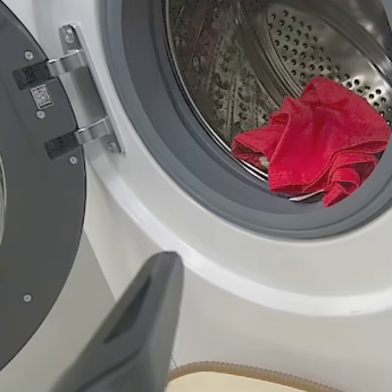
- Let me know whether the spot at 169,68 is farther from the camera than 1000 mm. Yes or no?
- no
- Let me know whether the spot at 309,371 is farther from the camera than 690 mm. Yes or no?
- no
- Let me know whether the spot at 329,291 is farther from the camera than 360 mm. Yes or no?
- yes
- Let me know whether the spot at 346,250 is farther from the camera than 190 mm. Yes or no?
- yes
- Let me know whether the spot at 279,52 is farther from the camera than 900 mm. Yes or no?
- no
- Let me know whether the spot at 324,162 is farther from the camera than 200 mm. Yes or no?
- yes
